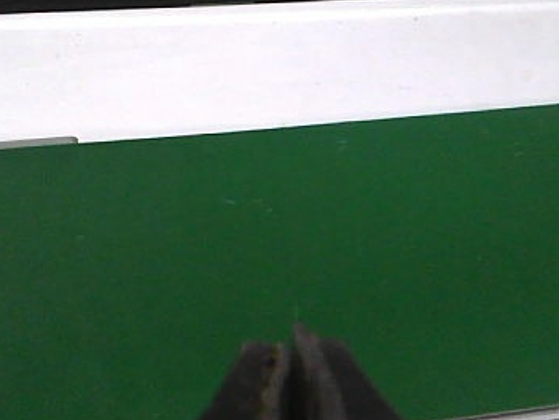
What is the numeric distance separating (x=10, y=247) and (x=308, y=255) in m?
0.119

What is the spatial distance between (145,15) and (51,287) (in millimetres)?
263

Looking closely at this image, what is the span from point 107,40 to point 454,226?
274mm

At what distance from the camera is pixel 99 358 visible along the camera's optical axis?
0.933 ft

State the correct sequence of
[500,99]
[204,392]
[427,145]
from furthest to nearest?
[500,99], [427,145], [204,392]

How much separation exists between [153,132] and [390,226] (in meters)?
0.178

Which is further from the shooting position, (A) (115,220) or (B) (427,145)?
(B) (427,145)

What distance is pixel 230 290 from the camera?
1.001 ft

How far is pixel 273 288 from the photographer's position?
0.306m

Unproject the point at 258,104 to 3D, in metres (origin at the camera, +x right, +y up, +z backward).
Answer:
(-0.012, 0.063, -0.468)

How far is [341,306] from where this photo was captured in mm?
302

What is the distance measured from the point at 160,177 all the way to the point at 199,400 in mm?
106

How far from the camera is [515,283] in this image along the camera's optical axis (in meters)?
0.310

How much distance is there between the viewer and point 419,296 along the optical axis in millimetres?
305

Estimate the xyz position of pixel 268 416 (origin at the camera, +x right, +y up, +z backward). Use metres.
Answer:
(-0.001, -0.022, -0.083)

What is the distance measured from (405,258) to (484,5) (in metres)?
0.285

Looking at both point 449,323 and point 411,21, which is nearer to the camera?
point 449,323

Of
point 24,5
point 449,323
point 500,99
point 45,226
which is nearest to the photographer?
point 449,323

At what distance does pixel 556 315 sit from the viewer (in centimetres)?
30.2

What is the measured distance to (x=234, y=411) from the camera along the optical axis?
8.4cm

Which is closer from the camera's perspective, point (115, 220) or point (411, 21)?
point (115, 220)

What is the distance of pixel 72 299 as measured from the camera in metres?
0.300

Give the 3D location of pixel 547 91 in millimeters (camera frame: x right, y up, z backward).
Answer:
(165, 73, -483)
